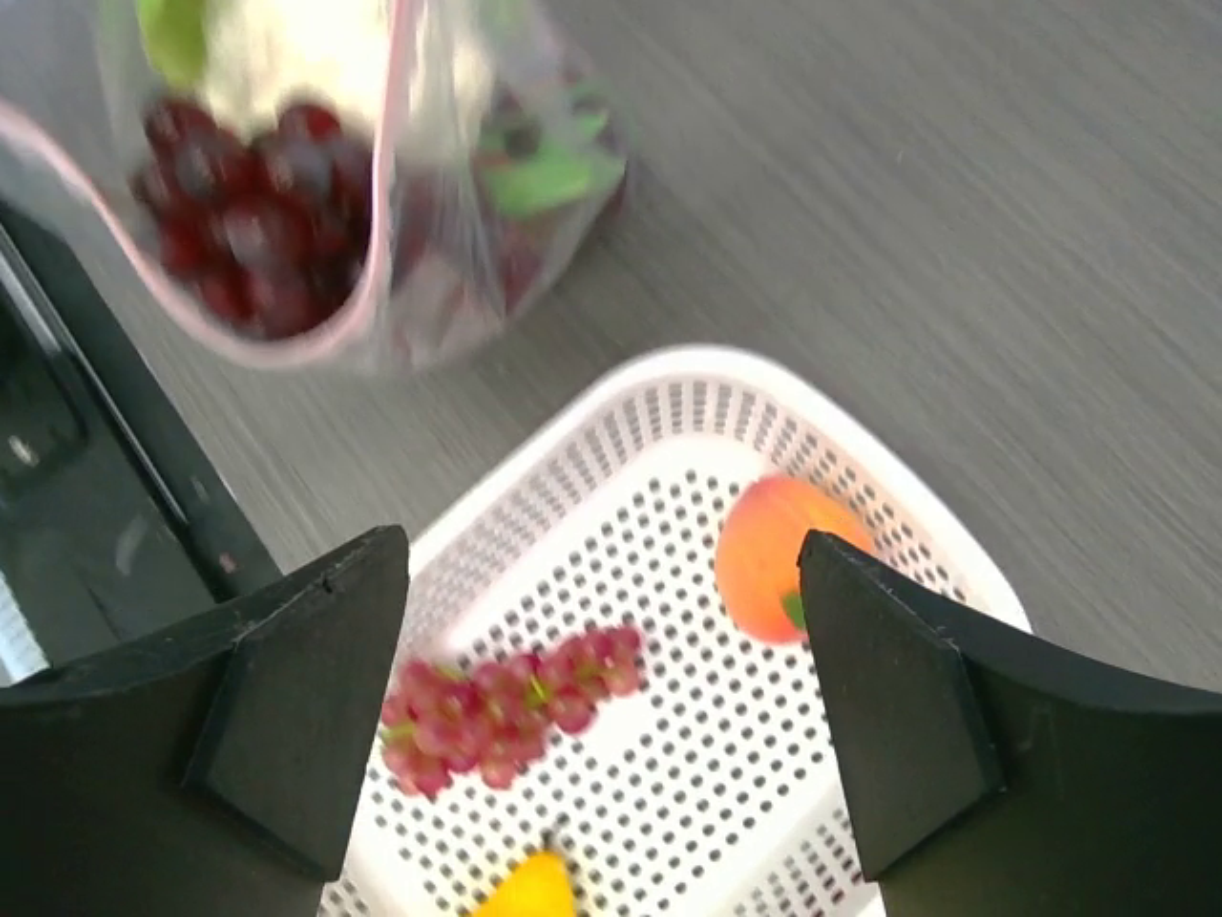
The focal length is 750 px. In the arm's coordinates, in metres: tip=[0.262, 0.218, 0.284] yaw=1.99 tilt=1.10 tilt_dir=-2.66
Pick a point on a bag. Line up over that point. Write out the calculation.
Bag: pixel (340, 182)
Spot straight below the gripper: (664, 600)
Offset right in the image ≈ -0.081 m
Offset up in the image ≈ 0.108 m
Image right, in the arm's axes = (cos(yaw), sin(yaw)) = (cos(1.99), sin(1.99)) = (-0.407, 0.913)
Image up, in the arm's axes = (-sin(yaw), cos(yaw)) = (-0.913, -0.407)
Move = offset right * image right + offset up * image up = -0.081 * (-0.407, 0.913) + 0.108 * (-0.913, -0.407) = (-0.066, -0.118) m
Goal = tip + move = (0.262, 0.218) + (-0.066, -0.118) = (0.196, 0.100) m
Distance to move = sqrt((-0.066)^2 + (-0.118)^2) = 0.135 m
Lined up before the move (within 0.02 m)? 0.135 >= 0.02, so no
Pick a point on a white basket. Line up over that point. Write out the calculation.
White basket: pixel (697, 803)
Spot straight below the gripper: (664, 600)
Offset right in the image ≈ 0.016 m
Offset up in the image ≈ -0.104 m
Image right, in the arm's axes = (cos(yaw), sin(yaw)) = (cos(1.99), sin(1.99)) = (-0.407, 0.913)
Image up, in the arm's axes = (-sin(yaw), cos(yaw)) = (-0.913, -0.407)
Move = offset right * image right + offset up * image up = 0.016 * (-0.407, 0.913) + (-0.104) * (-0.913, -0.407) = (0.088, 0.057) m
Goal = tip + move = (0.262, 0.218) + (0.088, 0.057) = (0.350, 0.275) m
Distance to move = sqrt(0.088^2 + 0.057^2) = 0.105 m
Lined up before the move (within 0.02 m)? 0.105 >= 0.02, so no
